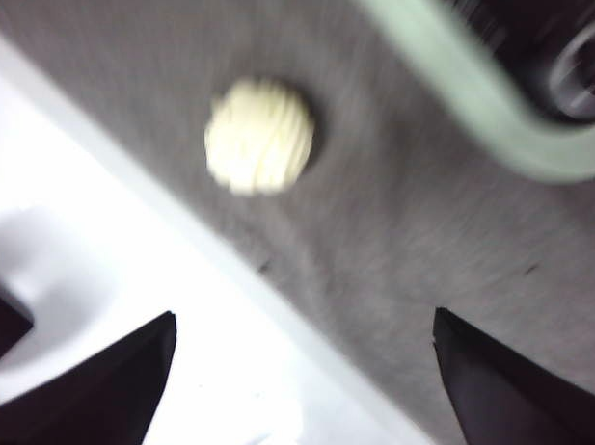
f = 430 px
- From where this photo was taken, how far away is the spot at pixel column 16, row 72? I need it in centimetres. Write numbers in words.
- Twenty-three centimetres
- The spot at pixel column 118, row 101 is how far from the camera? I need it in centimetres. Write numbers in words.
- Twenty-three centimetres
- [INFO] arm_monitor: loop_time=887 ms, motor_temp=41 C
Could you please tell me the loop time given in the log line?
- 887 ms
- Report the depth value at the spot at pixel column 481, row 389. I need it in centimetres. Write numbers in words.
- Nine centimetres
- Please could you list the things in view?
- Pale yellow ridged lump, white object, green-rimmed container, dark surface, gripper fingers
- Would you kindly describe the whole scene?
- A dark, brownish-grey surface runs diagonally through a blurry view, with a small, pale yellow, ridged lump resting on it. A large white object with a raised edge fills the lower left, and a pale green-rimmed container with something dark inside is at the upper right. Two dark gripper fingers reach in from the bottom corners.
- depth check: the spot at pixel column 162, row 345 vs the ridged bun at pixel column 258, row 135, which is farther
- The ridged bun at pixel column 258, row 135
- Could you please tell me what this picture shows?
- It is a blurry close view of a pale yellow, ridged, rounded object on a dark grey-brown surface, between a white object and the corner of a pale green-rimmed container, with dark gripper fingers at the bottom.
